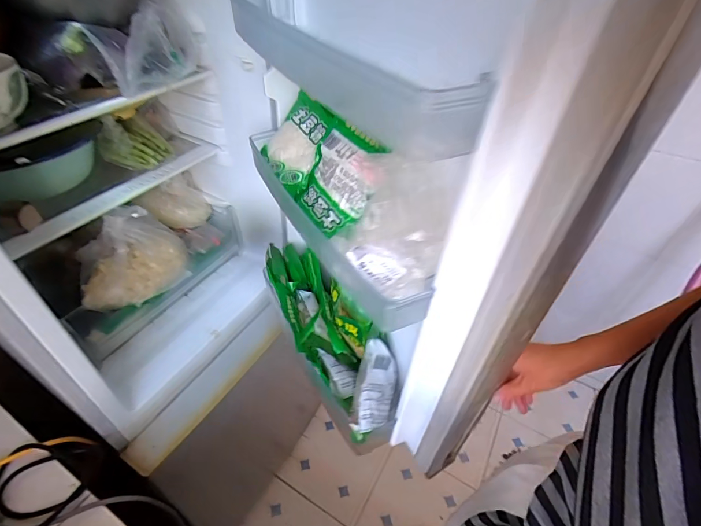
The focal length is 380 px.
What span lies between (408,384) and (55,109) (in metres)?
0.603

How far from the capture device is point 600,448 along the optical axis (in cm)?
24.1

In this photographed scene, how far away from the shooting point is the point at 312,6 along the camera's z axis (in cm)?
45.2

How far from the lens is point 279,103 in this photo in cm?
56.3

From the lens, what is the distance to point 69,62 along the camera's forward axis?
1.621 ft

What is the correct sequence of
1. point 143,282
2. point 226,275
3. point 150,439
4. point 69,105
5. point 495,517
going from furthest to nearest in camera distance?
point 226,275, point 143,282, point 150,439, point 69,105, point 495,517

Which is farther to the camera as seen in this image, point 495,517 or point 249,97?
point 249,97

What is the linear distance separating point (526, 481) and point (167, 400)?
593 mm

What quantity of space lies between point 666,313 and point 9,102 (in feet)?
2.544

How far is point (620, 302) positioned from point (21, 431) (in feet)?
4.934

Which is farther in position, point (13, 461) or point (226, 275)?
point (226, 275)

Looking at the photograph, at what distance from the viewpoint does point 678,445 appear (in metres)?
0.205

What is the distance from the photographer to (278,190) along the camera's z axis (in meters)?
0.492

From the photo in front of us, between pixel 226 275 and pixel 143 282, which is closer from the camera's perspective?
pixel 143 282

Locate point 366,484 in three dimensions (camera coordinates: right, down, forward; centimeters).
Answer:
(5.0, 70.4, 122.2)

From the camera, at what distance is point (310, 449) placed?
1259mm

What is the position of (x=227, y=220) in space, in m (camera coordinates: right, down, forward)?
(-0.286, -0.099, 0.864)

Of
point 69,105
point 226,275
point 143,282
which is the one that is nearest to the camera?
point 69,105

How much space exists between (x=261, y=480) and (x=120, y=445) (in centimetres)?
62.8

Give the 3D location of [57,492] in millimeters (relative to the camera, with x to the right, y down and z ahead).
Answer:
(-408, 317, 530)

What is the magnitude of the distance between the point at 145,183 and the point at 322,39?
1.305 feet

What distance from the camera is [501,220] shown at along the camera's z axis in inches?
12.19

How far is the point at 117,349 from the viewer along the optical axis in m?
0.708
